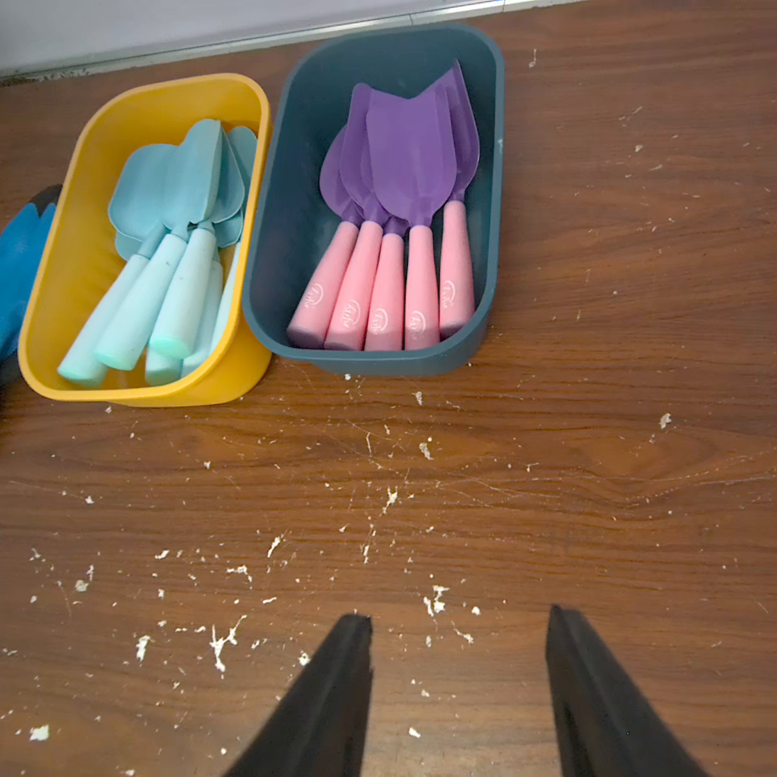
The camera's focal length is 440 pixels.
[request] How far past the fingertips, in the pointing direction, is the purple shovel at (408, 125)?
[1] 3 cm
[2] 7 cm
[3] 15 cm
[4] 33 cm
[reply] [4]
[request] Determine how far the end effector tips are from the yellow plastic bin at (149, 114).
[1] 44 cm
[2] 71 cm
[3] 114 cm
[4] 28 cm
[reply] [1]
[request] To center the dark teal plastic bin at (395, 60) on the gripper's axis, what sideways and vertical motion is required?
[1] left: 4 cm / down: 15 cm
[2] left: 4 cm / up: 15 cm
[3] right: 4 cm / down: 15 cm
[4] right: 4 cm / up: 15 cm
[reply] [2]
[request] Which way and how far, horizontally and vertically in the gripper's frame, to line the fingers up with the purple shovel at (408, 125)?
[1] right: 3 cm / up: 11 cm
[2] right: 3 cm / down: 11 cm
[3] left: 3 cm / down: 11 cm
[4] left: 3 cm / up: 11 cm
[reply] [4]
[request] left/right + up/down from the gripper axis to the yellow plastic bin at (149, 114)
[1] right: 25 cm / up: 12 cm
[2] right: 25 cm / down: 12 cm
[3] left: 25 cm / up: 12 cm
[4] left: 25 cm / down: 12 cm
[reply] [3]
